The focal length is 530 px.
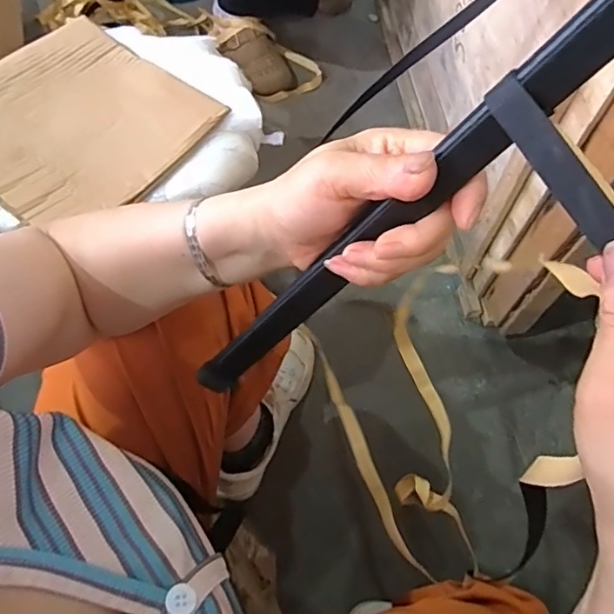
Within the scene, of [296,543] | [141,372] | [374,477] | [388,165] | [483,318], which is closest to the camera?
[388,165]

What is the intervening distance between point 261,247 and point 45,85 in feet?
1.697

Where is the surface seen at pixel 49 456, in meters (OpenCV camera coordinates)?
(-0.124, 0.071, 0.265)

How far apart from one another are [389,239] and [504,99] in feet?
0.250

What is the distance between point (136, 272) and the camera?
0.330 m

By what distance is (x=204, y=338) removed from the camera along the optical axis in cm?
43.7

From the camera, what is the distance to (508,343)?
2.747ft

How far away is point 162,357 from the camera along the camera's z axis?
0.434m

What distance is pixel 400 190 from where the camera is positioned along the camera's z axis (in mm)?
227

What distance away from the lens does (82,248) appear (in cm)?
34.0

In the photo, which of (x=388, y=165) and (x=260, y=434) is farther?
(x=260, y=434)

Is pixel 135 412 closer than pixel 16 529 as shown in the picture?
No

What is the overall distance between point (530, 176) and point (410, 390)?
349mm

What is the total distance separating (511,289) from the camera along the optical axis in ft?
2.407

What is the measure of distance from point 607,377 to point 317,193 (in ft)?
0.453

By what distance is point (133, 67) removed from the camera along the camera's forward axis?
0.665 meters

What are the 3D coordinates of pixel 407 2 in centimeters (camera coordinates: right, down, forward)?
(19.0, -57.8, 97.3)

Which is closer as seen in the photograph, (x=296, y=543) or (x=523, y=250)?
(x=523, y=250)

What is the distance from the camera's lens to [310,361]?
788mm

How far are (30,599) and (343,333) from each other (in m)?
0.649

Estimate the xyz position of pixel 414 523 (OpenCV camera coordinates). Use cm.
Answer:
(14.3, 28.5, 72.8)

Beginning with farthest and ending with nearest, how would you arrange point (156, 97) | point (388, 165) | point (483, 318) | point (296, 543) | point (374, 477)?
point (483, 318)
point (296, 543)
point (156, 97)
point (374, 477)
point (388, 165)

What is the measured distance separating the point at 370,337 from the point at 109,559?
0.606 metres
